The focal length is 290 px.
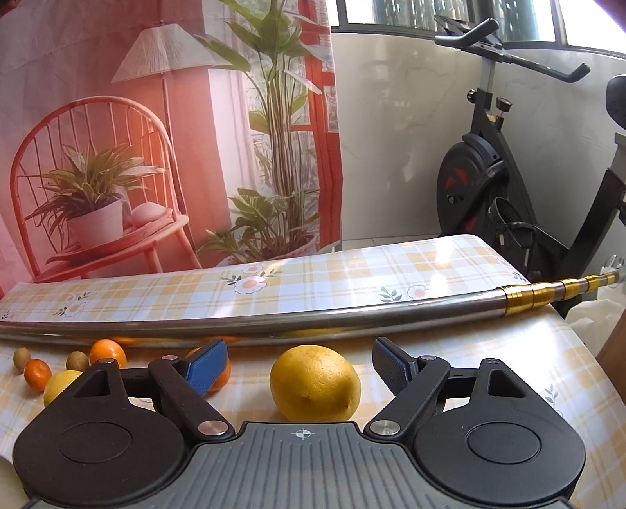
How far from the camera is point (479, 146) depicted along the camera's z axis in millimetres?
787

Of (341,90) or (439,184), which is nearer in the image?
(341,90)

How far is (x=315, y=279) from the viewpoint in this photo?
336 mm

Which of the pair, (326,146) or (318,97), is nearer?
(318,97)

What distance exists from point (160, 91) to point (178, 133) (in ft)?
0.376

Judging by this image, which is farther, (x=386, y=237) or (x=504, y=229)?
(x=386, y=237)

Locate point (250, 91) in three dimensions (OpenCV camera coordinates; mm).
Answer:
(-124, -452, 616)

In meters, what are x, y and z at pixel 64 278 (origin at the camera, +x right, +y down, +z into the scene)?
(-0.561, 0.012, 0.529)

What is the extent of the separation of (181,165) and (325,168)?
42.3 centimetres

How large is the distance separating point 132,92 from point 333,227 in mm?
737

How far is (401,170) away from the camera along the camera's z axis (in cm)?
122.5

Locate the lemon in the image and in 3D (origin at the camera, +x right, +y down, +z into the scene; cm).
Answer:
(314, 383), at (0.8, 6.2, 15.7)

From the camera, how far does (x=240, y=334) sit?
23.9 cm

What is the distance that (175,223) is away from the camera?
0.665 meters

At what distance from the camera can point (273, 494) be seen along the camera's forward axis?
4.0 cm

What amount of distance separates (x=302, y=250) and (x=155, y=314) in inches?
25.38

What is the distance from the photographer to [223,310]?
0.303m

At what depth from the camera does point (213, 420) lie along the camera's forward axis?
0.199 ft
